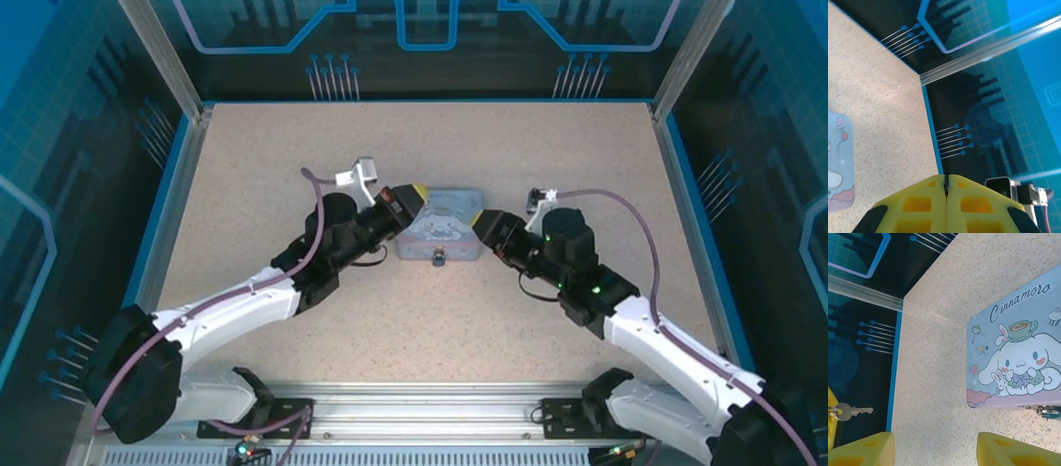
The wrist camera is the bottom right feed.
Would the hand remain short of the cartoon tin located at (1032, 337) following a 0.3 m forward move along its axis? no
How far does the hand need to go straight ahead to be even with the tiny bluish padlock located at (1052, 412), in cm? 11.1 cm
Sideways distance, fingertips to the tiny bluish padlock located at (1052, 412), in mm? right: 123 mm
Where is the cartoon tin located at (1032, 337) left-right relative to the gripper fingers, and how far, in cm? right: 9.8 cm
